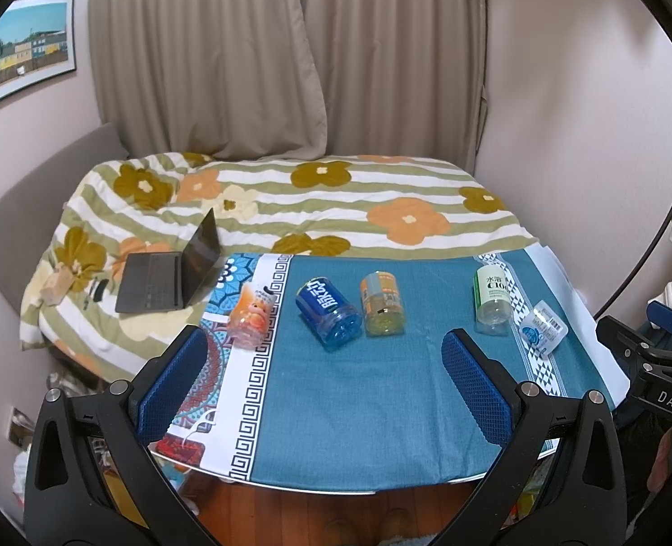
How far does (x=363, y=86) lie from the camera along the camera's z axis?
1.20 metres

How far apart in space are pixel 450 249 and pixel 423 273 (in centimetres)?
39.0

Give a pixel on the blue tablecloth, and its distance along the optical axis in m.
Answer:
[373, 401], 0.335 m

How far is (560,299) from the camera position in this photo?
42.1 centimetres

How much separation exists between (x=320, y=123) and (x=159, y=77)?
3.103 feet

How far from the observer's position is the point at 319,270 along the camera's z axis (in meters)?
0.51

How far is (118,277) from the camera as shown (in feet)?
2.34

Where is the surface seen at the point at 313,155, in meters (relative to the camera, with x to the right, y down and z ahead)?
(-0.107, -0.577, 1.284)

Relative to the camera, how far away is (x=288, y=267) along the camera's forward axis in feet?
1.70

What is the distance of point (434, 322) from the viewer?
0.42 metres

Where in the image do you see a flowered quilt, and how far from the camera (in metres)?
(306,199), 1.041 metres

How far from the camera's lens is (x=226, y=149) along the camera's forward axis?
1426mm

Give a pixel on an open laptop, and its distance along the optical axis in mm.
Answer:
(171, 275), 765 mm

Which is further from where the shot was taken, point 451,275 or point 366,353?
point 451,275

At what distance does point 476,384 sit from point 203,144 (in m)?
1.71

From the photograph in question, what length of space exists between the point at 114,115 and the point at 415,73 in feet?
5.62

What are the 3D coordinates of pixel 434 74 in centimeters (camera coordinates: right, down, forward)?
(54.5, -104.7, 113.9)

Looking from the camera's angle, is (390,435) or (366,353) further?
(366,353)

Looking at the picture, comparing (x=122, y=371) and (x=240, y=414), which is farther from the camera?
(x=122, y=371)

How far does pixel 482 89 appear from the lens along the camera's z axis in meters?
1.10
